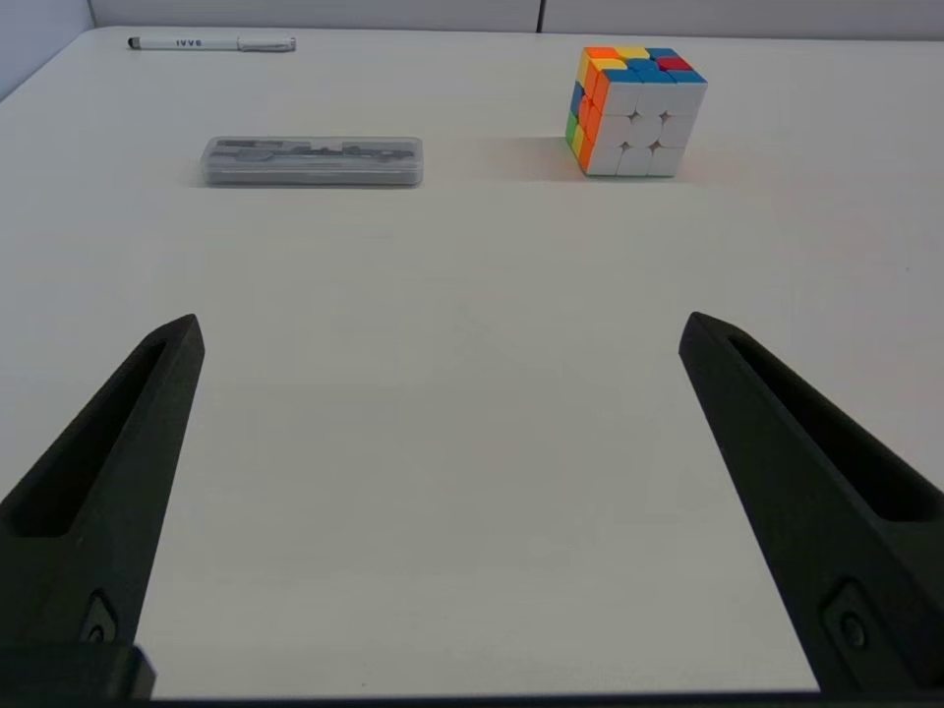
Input: Would a gripper entering from the right border of the photo reach the colourful cube @ (640, 87) sooner than one entering from the left border?
Output: yes
Input: Assuming the lens faces north, is the marker @ (142, 42) east or west of the colourful cube @ (640, 87)?
Output: west
Input: If the camera pans left, will the marker @ (142, 42) drift toward the middle of the frame?
Output: yes
Input: Would the colourful cube @ (640, 87) take up less of the picture if it were relocated to the marker @ (142, 42)'s position?
Output: yes
